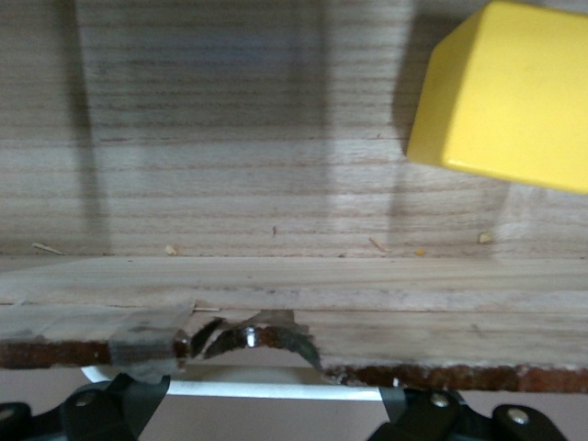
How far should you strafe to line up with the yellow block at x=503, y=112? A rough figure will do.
For the yellow block at x=503, y=112: 8 cm to the right.
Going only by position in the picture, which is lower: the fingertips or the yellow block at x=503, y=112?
In the picture, the fingertips appear lower than the yellow block at x=503, y=112.
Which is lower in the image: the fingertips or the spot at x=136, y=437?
In the image, the spot at x=136, y=437 appears lower than the fingertips.
